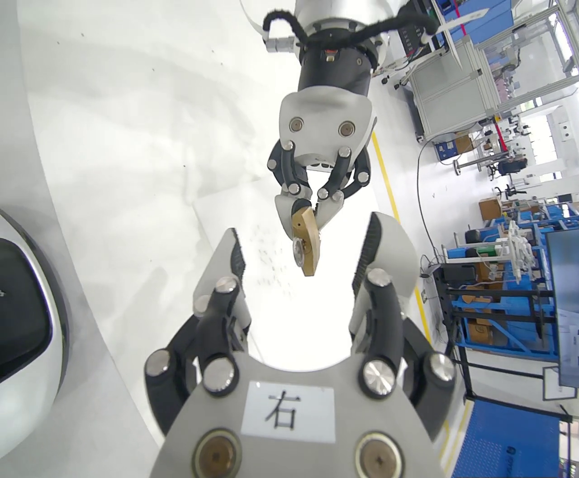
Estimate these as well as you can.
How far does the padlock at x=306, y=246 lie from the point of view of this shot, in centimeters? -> Maybe 15.3cm.
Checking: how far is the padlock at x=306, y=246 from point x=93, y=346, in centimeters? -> It's about 25.8cm.
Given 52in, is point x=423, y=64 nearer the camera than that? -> no
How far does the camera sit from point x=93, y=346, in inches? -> 8.4in or so.
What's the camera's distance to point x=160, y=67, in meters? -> Looks like 0.286m.
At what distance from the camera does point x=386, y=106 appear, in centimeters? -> Looks like 247.3cm.
